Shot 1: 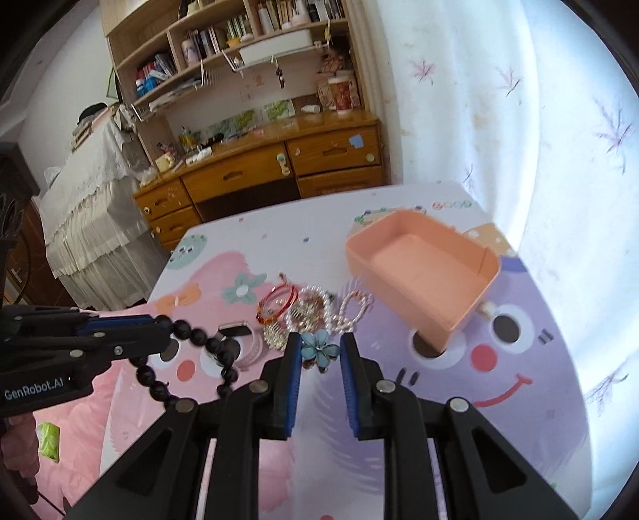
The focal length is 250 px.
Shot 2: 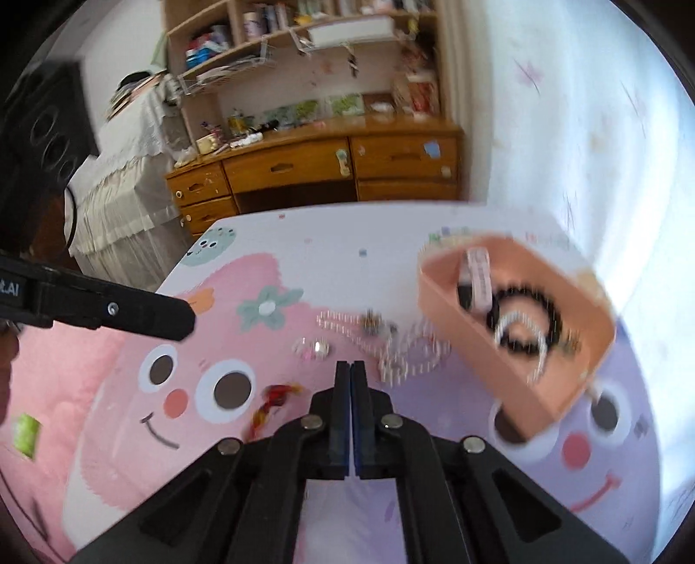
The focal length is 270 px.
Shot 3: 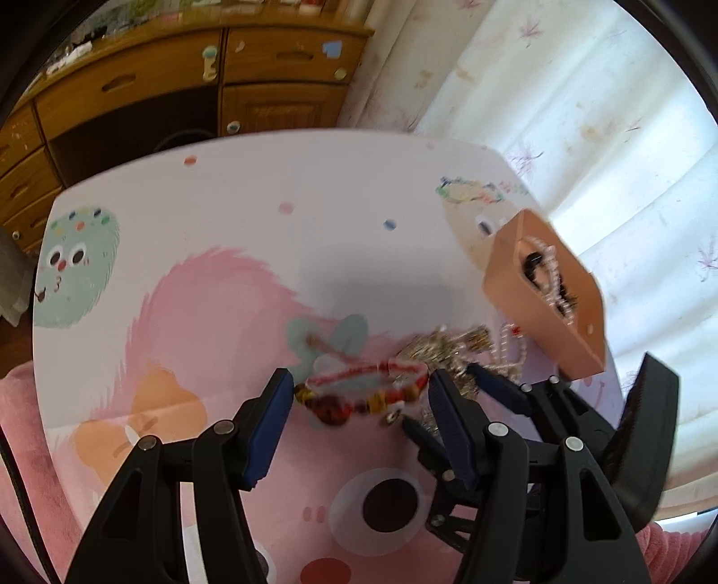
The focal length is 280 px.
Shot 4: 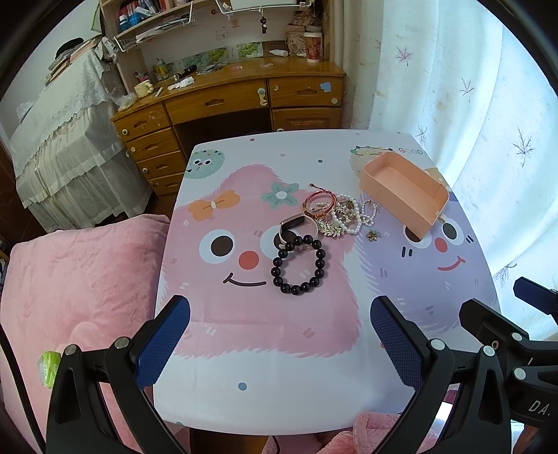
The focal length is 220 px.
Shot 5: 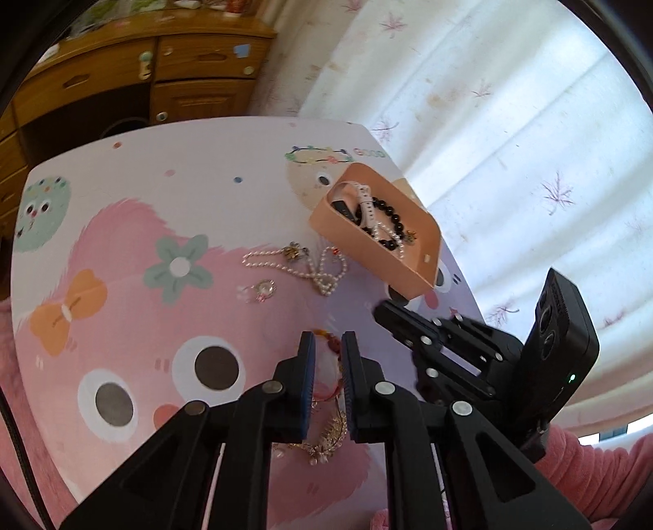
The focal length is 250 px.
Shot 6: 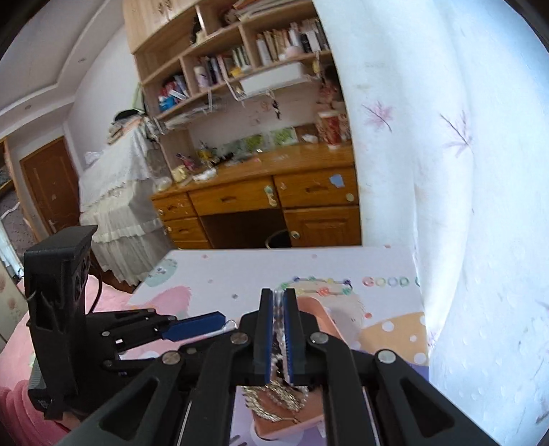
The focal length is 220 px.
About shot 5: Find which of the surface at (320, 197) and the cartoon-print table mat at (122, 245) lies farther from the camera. The surface at (320, 197), by depth.
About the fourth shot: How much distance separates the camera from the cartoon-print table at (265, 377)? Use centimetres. Looks like 25.4 centimetres.
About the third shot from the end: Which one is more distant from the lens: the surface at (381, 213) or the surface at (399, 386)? Looks like the surface at (381, 213).
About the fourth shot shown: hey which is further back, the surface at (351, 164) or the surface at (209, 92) The surface at (209, 92) is farther.
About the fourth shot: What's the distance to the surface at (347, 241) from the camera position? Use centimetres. Roughly 35.6 centimetres.
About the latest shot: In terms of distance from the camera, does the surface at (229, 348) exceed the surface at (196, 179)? no
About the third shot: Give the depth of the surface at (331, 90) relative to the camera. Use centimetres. About 56.4 centimetres from the camera.
